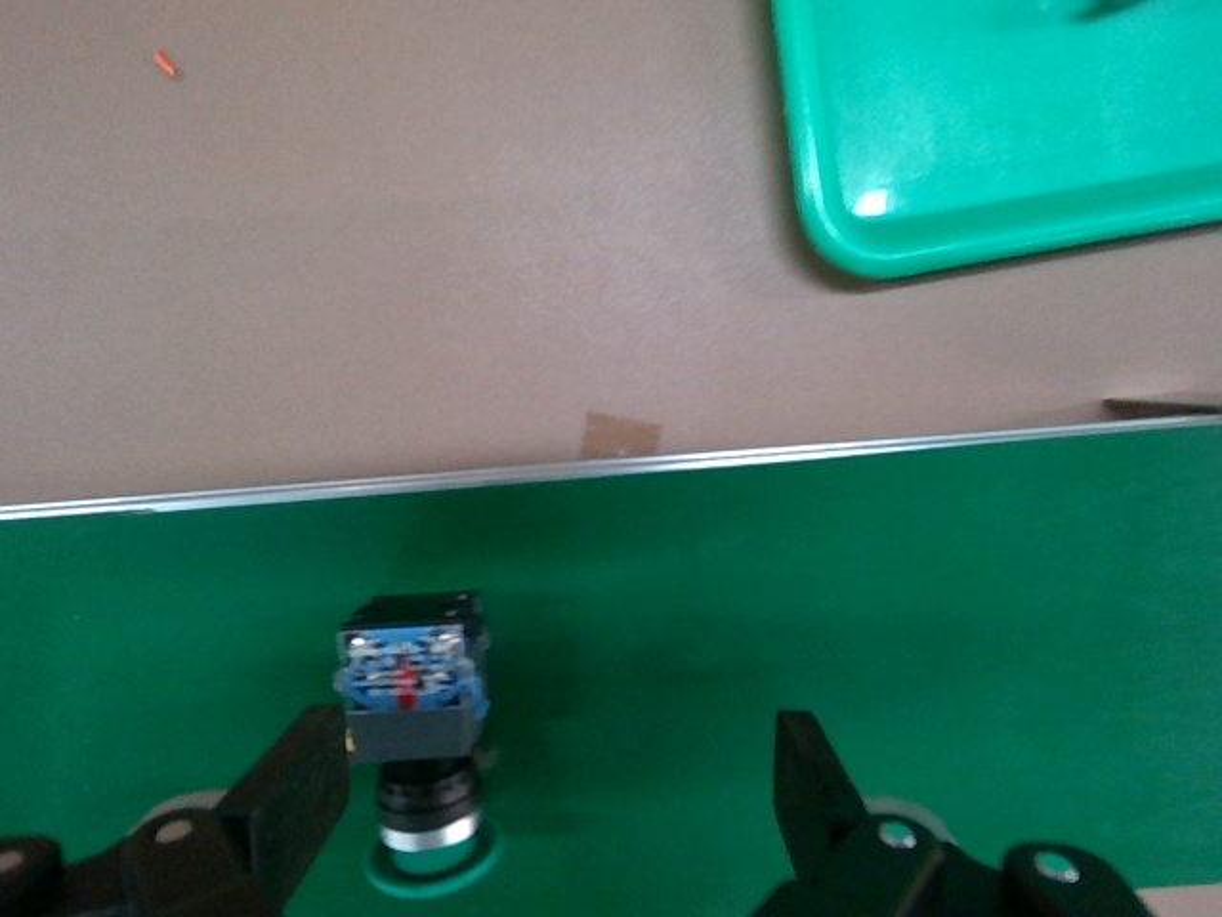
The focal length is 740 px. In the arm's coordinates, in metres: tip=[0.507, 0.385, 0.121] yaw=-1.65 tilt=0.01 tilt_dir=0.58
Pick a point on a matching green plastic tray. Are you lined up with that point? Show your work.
Matching green plastic tray: pixel (965, 132)
Going straight down, the gripper lands at: (579, 642)
Gap right in the picture ≈ 0.141 m
Gap up in the picture ≈ 0.166 m
Picture right, in the arm's axes = (cos(yaw), sin(yaw)) = (cos(-1.65), sin(-1.65)) = (-0.079, -0.997)
Picture up, in the arm's axes = (-sin(yaw), cos(yaw)) = (0.997, -0.079)
Move = gap right × picture right + gap up × picture up = 0.141 × (-0.079, -0.997) + 0.166 × (0.997, -0.079) = (0.154, -0.154) m
New position = tip + move = (0.507, 0.385) + (0.154, -0.154) = (0.661, 0.231) m
Length of the move = √(0.154² + (-0.154)²) = 0.218 m
Lined up (within 0.02 m)? 0.218 ≥ 0.02, so no
